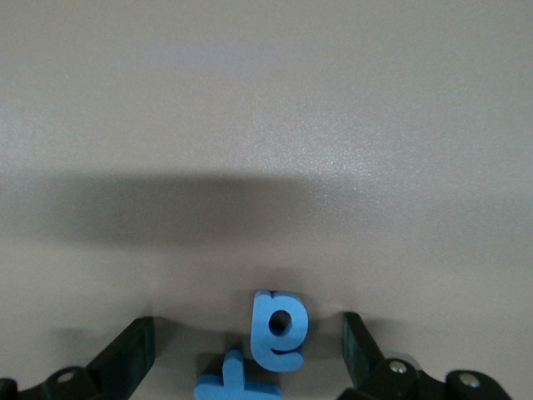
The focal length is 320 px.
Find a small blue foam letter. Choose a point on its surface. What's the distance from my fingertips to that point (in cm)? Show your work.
Where the fingertips would meet: pixel (247, 318), depth ≈ 16.4 cm
Small blue foam letter: pixel (276, 350), depth ≈ 13.8 cm
Ahead = object depth - fingertip depth = 13.8 - 16.4 = -2.6 cm
Right of the fingertips ≈ 1.4 cm
Down from the fingertips ≈ 0.4 cm
Distance = √(ahead² + right² + down²) = √((-2.6)² + 1.4² + 0.4²) = 3.0 cm
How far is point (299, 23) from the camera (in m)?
0.134
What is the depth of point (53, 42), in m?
0.133
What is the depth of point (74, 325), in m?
0.140
